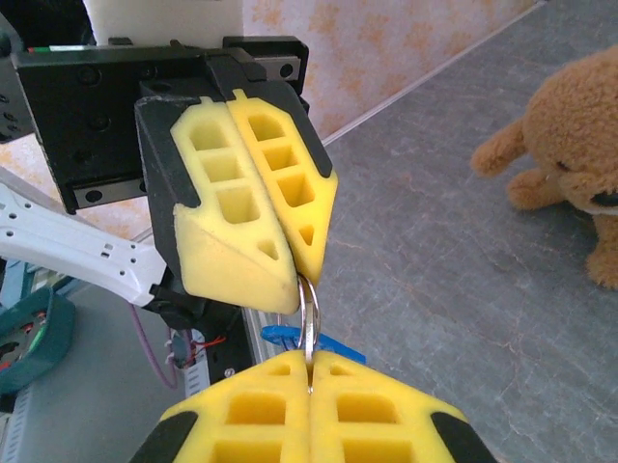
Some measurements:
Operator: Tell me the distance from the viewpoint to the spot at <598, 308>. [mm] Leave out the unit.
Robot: 361
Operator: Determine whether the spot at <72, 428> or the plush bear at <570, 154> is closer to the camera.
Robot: plush bear at <570, 154>
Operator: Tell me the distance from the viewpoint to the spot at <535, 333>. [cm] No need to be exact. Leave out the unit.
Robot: 37
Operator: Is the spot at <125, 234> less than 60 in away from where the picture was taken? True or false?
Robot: true
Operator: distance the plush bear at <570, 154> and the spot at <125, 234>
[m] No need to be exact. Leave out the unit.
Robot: 0.78
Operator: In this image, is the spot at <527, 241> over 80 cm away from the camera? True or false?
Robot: false
